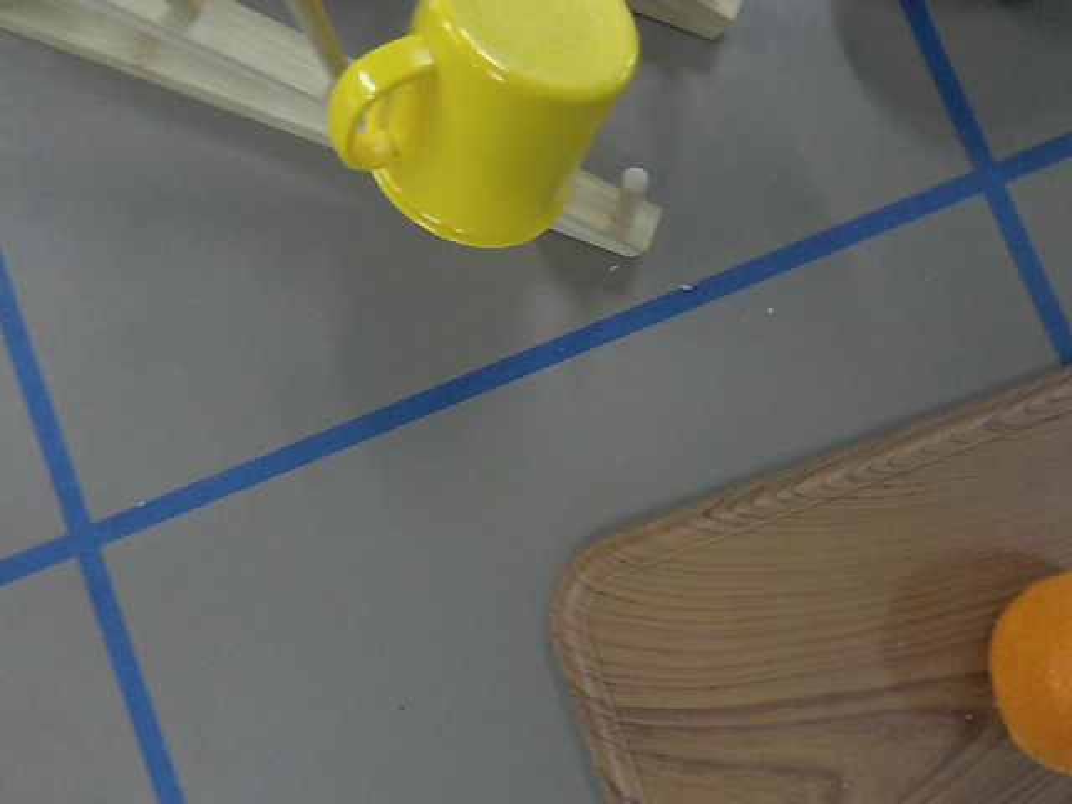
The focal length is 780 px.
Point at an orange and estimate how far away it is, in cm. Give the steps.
Position in the image: (1032, 632)
Edge pixels: (1030, 588), (1030, 754)
Span in the image = 754 − 588 = 166 px
Actual span ≈ 5.8 cm
Distance from the camera = focal length × actual span / span in the image = 780 × 5.8 / 166 = 27.3 cm
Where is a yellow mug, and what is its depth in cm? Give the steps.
Position in the image: (471, 116)
Edge pixels: (329, 123), (602, 123)
Span in the image = 602 − 329 = 273 px
Actual span ≈ 8.1 cm
Distance from the camera = focal length × actual span / span in the image = 780 × 8.1 / 273 = 23.1 cm
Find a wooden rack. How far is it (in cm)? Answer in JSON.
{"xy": [213, 51], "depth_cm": 26.8}
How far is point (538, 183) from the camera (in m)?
0.248
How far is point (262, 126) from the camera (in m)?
0.330
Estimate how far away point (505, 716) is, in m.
0.310
